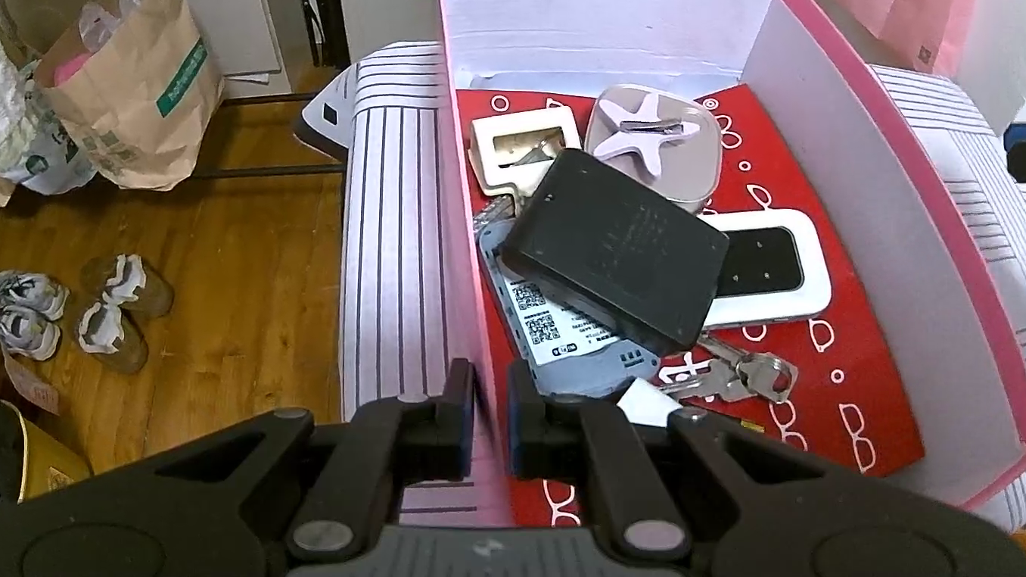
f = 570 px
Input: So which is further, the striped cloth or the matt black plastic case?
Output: striped cloth
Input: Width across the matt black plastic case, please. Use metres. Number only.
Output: 0.090
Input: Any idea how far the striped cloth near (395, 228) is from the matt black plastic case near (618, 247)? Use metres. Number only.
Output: 0.117
